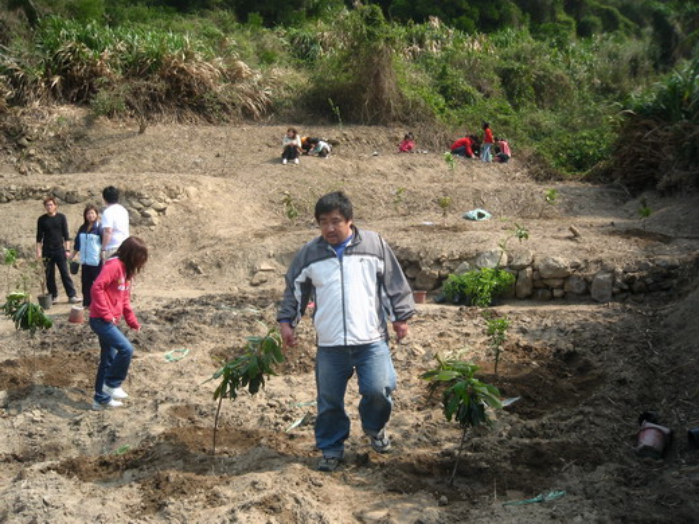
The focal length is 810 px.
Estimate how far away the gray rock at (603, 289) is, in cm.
910.9
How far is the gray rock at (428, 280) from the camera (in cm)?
1012.5
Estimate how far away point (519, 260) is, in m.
9.55
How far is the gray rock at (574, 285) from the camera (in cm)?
932.8
